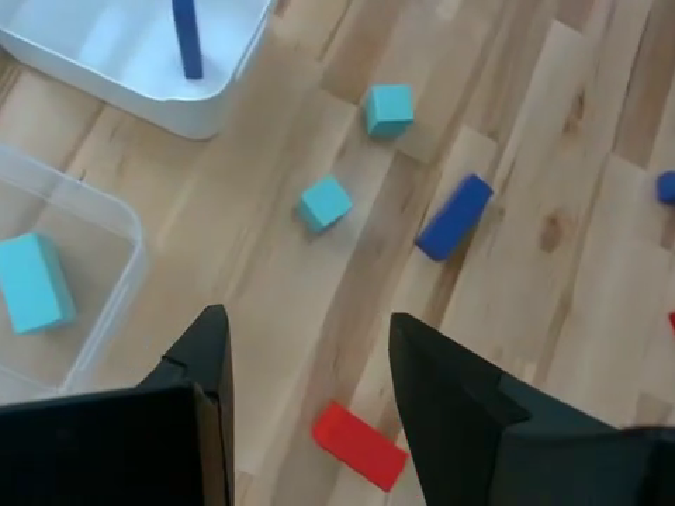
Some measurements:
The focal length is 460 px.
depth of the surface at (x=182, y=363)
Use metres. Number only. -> 0.070
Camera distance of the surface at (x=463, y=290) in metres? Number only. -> 0.379
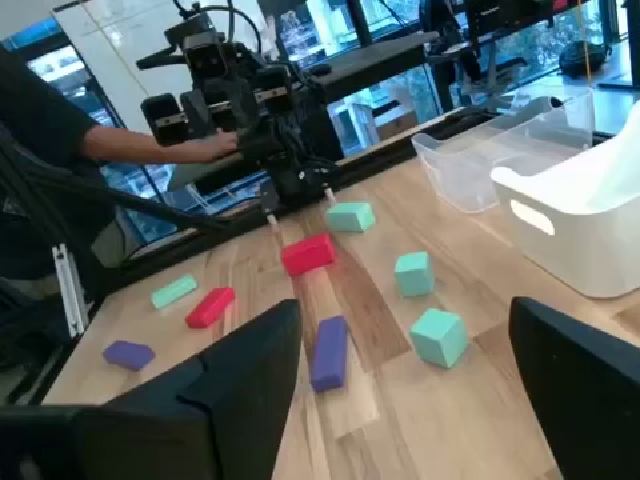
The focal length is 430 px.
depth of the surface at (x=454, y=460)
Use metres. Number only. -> 0.250
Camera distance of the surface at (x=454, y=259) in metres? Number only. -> 0.433
